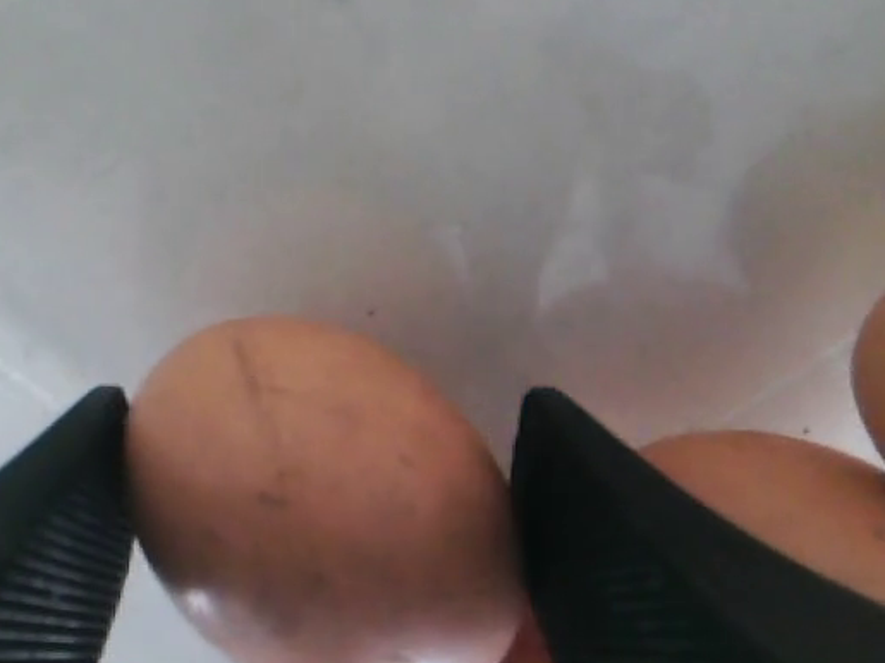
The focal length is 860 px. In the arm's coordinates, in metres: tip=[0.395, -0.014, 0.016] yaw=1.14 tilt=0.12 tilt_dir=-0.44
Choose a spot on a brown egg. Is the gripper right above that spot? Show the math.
Brown egg: pixel (322, 507)
Where the gripper would land: (332, 468)
Offset right in the picture ≈ -0.002 m
Offset up in the picture ≈ 0.009 m (measured parallel to the ground, though from here the point appears below the landing spot)
Picture right, in the arm's axes = (cos(yaw), sin(yaw)) = (cos(1.14), sin(1.14)) = (0.418, 0.909)
Picture up, in the arm's axes = (-sin(yaw), cos(yaw)) = (-0.909, 0.418)
Move = offset right × picture right + offset up × picture up = -0.002 × (0.418, 0.909) + 0.009 × (-0.909, 0.418) = (-0.009, 0.002) m
New position = tip + move = (0.395, -0.014) + (-0.009, 0.002) = (0.386, -0.012) m
Length of the move = √((-0.009)² + 0.002²) = 0.009 m
Lined up (within 0.02 m)? 0.009 < 0.02, so yes
